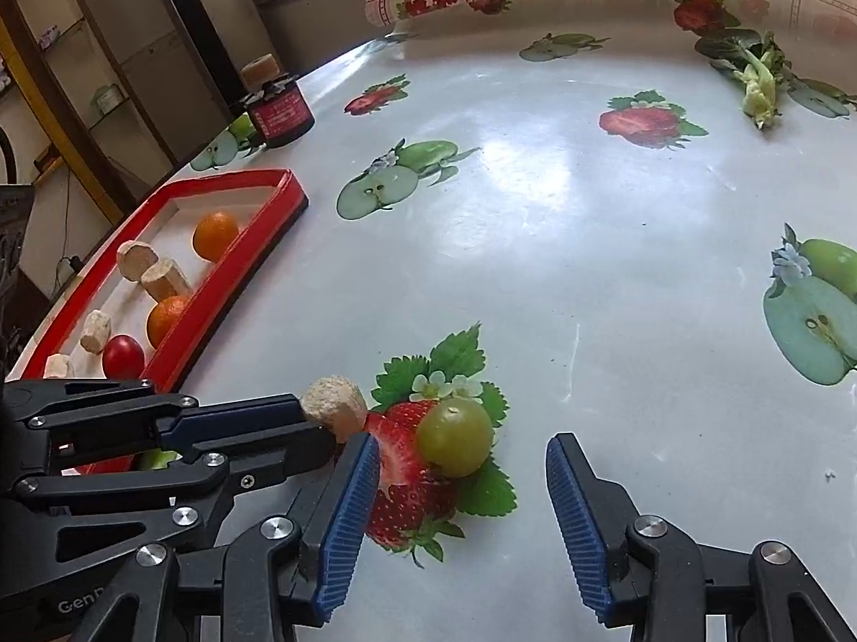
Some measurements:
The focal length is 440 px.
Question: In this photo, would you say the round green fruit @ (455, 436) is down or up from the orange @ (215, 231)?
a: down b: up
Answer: a

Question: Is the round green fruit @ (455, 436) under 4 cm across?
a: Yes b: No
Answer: a

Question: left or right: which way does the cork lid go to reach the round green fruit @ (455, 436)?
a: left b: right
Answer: b

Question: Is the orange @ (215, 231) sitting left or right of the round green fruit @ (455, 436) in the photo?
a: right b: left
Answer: b

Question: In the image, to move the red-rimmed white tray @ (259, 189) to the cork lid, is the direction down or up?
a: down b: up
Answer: b

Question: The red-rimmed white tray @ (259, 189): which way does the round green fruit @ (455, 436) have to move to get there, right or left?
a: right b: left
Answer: b

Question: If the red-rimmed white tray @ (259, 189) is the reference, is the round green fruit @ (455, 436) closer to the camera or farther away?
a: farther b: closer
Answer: b

